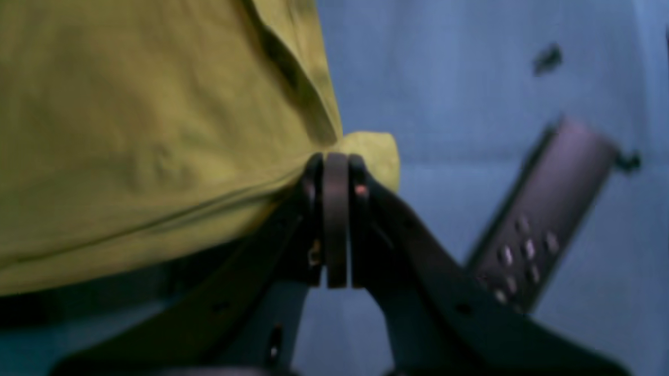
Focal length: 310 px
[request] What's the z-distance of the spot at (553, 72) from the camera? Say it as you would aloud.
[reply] twenty centimetres
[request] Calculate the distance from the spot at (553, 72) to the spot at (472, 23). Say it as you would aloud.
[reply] six centimetres
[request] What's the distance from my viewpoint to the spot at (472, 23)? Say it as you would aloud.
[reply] twenty-one centimetres
